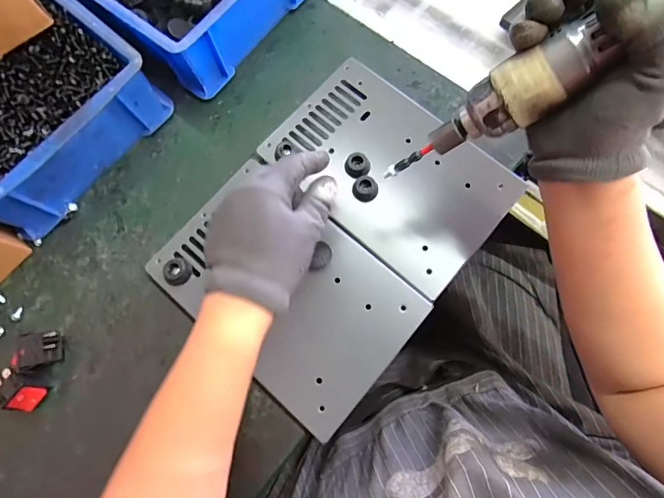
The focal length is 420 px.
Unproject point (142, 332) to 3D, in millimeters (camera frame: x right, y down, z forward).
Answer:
(-176, 77, 400)

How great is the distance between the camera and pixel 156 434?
0.278 meters

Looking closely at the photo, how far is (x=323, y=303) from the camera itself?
380mm

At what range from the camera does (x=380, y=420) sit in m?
0.464

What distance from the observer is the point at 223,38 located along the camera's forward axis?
1.349 feet

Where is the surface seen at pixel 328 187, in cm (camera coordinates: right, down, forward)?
(-0.2, -4.8, 32.6)

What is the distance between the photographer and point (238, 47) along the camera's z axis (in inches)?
17.48

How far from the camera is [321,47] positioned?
18.24 inches

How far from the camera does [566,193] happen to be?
261mm

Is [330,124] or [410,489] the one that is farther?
[330,124]

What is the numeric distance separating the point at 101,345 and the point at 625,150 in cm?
44.2

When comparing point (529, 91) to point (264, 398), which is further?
point (264, 398)

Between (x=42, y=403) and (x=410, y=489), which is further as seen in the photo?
(x=42, y=403)

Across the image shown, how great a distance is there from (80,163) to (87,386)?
20.9cm

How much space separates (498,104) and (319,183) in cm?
14.3

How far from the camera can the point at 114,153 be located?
1.437 ft

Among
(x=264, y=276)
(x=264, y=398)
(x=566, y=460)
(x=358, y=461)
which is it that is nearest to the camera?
(x=264, y=276)

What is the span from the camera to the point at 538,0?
21.3 cm

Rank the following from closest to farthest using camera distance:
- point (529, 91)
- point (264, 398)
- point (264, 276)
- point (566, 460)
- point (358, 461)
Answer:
point (529, 91), point (264, 276), point (566, 460), point (264, 398), point (358, 461)

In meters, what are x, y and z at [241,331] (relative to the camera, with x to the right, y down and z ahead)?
(-0.059, 0.054, 0.281)

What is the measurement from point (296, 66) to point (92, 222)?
272mm

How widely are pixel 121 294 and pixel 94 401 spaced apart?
9.6 cm
